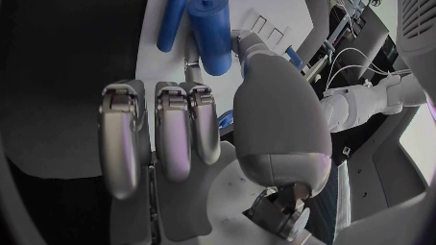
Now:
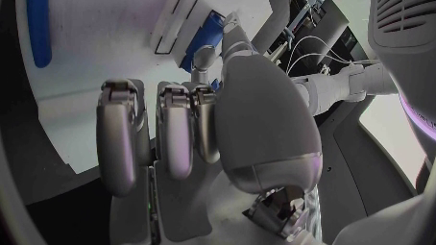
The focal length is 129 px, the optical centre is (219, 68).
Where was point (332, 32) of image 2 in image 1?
[373, 43]
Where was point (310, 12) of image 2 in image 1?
[350, 23]
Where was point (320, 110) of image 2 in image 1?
[359, 121]
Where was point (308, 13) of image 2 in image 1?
[348, 24]
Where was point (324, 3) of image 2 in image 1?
[363, 12]
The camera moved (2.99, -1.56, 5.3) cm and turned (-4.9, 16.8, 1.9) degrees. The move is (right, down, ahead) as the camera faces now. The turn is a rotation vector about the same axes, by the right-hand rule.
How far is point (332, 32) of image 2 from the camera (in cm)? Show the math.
Match in image 1: (373, 43)
Lens distortion: too large to triangulate
Depth by eye ≈ 104.2 cm
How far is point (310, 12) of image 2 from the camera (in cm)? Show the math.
Match in image 1: (350, 23)
Lens distortion: too large to triangulate
Depth by eye ≈ 114.0 cm
